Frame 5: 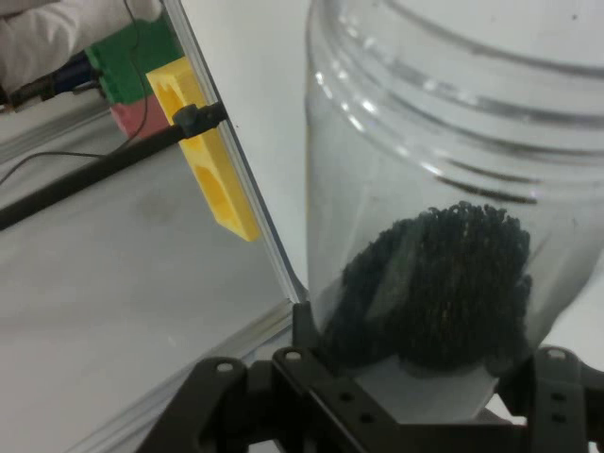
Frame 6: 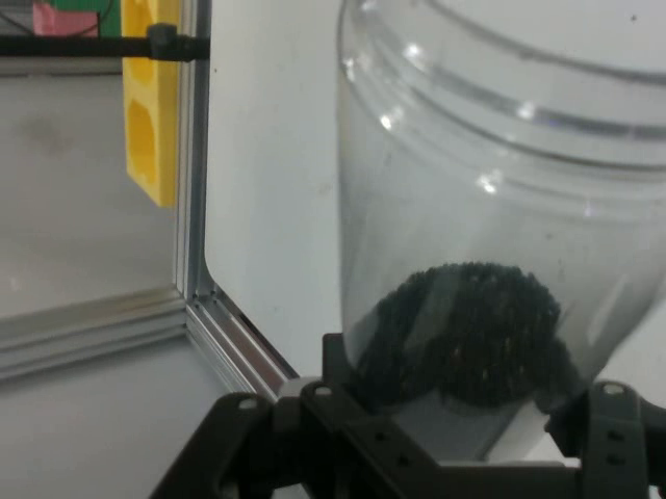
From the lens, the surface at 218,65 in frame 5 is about 619 mm away.
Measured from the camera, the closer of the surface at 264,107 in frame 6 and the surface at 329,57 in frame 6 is the surface at 329,57 in frame 6.
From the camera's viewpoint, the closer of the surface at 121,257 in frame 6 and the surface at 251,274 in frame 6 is the surface at 251,274 in frame 6.
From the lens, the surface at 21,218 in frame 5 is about 633 mm away.
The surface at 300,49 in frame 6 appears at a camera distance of 519 mm.
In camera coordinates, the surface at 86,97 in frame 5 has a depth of 3135 mm.
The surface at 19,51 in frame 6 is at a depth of 601 mm.
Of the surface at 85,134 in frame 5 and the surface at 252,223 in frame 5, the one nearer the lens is the surface at 252,223 in frame 5.
